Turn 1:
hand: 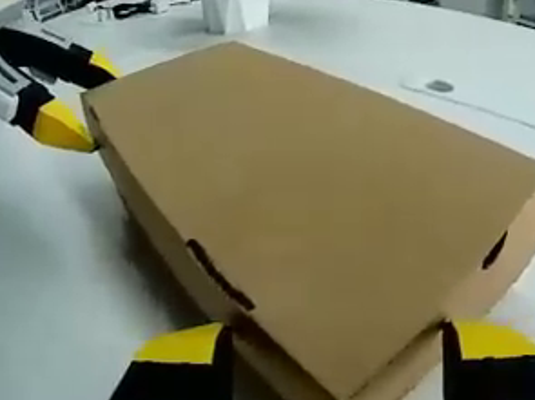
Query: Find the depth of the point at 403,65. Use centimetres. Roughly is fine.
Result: 51
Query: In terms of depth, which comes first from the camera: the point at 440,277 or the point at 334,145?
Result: point at 440,277
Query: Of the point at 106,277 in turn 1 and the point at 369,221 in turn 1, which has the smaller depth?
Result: point at 369,221 in turn 1
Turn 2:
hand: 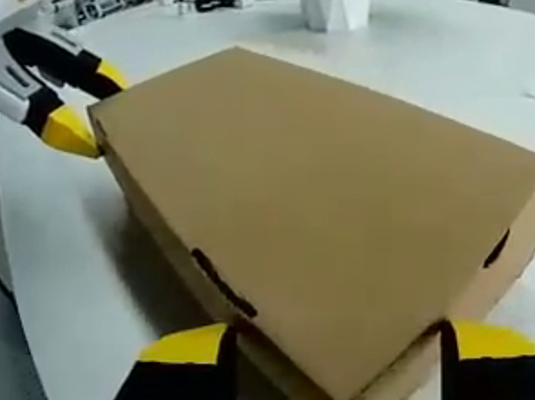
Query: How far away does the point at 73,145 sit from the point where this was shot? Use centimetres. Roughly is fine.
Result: 25
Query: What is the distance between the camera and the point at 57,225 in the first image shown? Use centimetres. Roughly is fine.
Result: 30
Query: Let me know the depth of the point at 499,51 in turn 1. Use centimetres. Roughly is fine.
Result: 56
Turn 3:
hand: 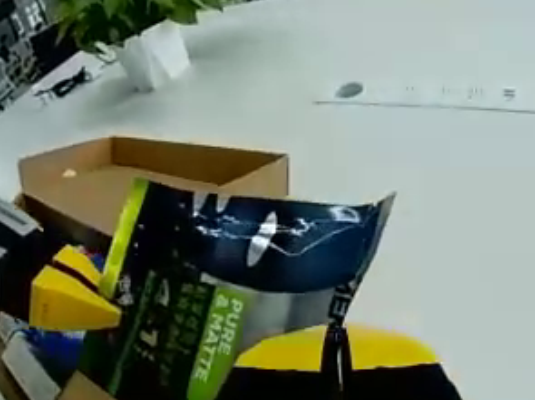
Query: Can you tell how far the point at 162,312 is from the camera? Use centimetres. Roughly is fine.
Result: 17
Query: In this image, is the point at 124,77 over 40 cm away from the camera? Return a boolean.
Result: True
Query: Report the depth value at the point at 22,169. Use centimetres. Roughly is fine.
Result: 41
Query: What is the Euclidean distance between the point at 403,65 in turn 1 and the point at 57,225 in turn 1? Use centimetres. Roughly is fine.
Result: 49
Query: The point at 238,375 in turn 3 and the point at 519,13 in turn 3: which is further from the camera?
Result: point at 519,13 in turn 3
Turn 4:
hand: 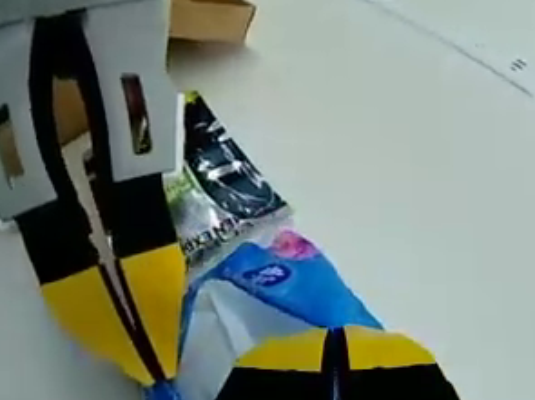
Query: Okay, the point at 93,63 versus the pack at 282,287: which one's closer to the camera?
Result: point at 93,63
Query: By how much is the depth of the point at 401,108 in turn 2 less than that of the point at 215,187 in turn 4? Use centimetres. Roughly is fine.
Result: 8
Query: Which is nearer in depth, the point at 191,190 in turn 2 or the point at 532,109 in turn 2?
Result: point at 191,190 in turn 2
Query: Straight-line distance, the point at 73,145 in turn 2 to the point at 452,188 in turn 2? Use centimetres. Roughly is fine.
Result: 25
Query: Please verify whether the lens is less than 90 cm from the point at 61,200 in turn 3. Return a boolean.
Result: True
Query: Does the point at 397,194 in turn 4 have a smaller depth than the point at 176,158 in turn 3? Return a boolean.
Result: True
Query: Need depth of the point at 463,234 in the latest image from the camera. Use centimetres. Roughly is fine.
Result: 22
